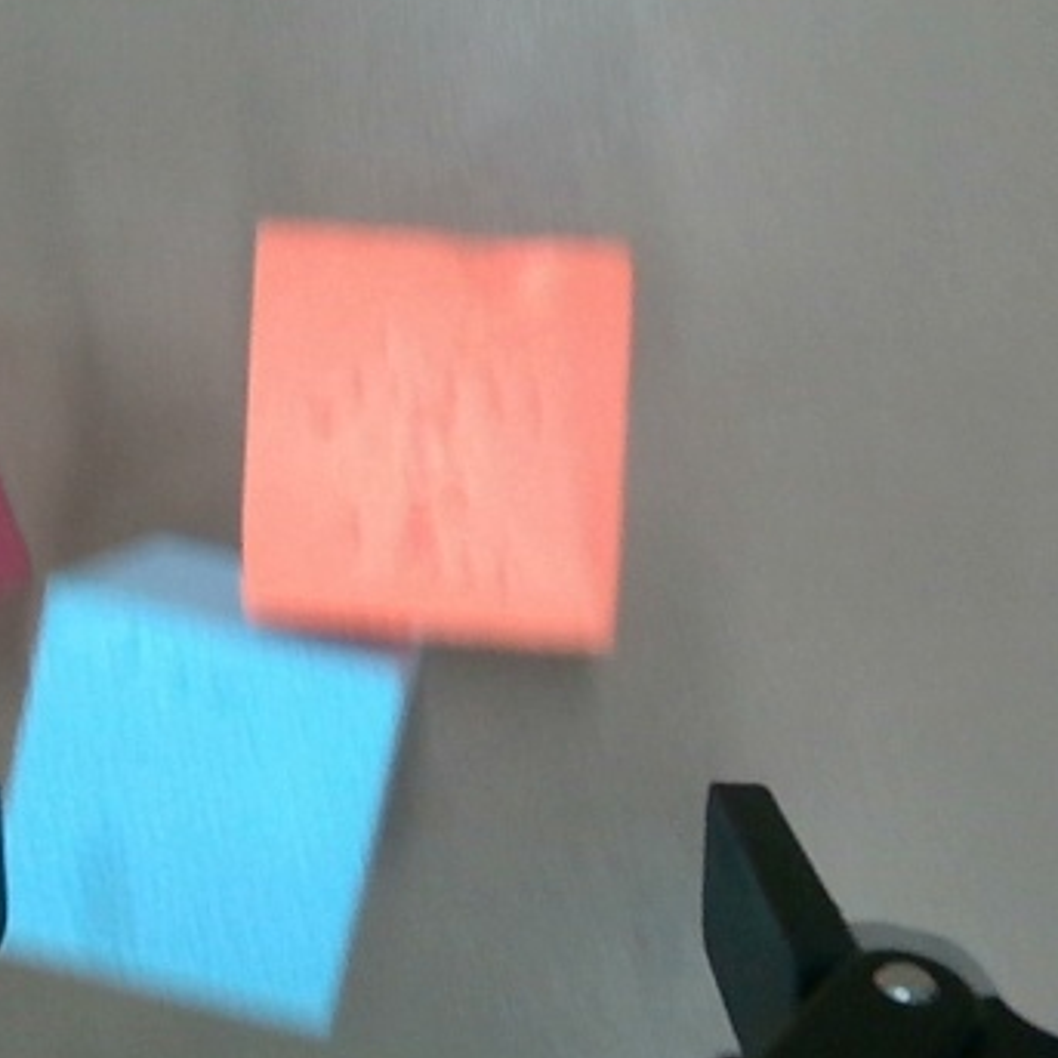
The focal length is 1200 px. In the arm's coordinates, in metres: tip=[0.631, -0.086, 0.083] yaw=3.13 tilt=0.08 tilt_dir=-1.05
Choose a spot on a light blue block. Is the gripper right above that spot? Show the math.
Light blue block: at (205, 757)
Going straight down, the gripper lands at: (372, 790)
Offset right in the image ≈ -0.027 m
Offset up in the image ≈ 0.006 m
Image right, in the arm's axes = (cos(yaw), sin(yaw)) = (cos(3.13), sin(3.13)) = (-1.000, 0.012)
Image up, in the arm's axes = (-sin(yaw), cos(yaw)) = (-0.012, -1.000)
Move = offset right × image right + offset up × image up = -0.027 × (-1.000, 0.012) + 0.006 × (-0.012, -1.000) = (0.027, -0.006) m
New position = tip + move = (0.631, -0.086) + (0.027, -0.006) = (0.658, -0.092) m
Distance to move = √(0.027² + (-0.006)²) = 0.028 m
Lined up (within 0.02 m)? 0.028 ≥ 0.02, so no
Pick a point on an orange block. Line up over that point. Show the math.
Orange block: at (436, 377)
Going straight down, the gripper lands at: (372, 790)
Offset right in the image ≈ 0.011 m
Offset up in the image ≈ 0.066 m
Image right, in the arm's axes = (cos(yaw), sin(yaw)) = (cos(3.13), sin(3.13)) = (-1.000, 0.012)
Image up, in the arm's axes = (-sin(yaw), cos(yaw)) = (-0.012, -1.000)
Move = offset right × image right + offset up × image up = 0.011 × (-1.000, 0.012) + 0.066 × (-0.012, -1.000) = (-0.012, -0.066) m
New position = tip + move = (0.631, -0.086) + (-0.012, -0.066) = (0.619, -0.152) m
Distance to move = √((-0.012)² + (-0.066)²) = 0.067 m
Lined up to begin with (within 0.02 m)? 0.067 ≥ 0.02, so no
